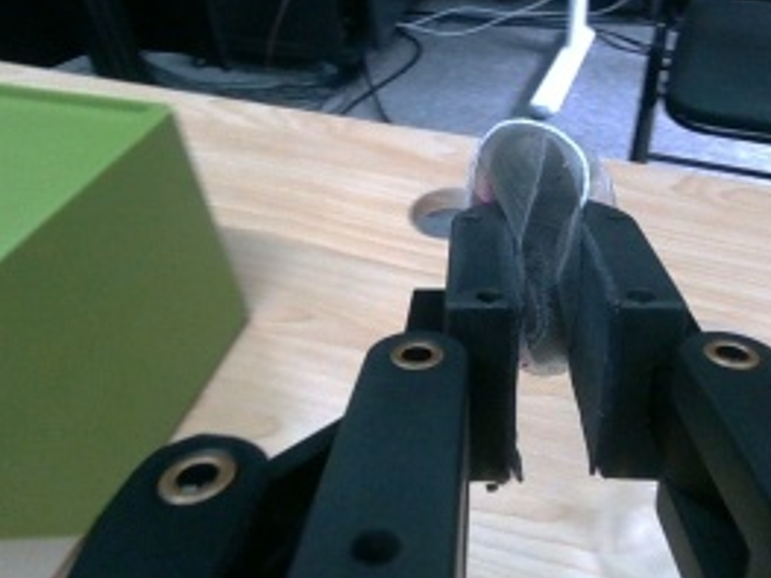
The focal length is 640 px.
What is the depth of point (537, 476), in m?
0.268
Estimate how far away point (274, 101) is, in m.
1.655
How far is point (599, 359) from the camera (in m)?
0.082
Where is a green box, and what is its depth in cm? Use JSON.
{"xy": [45, 277], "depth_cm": 20.6}
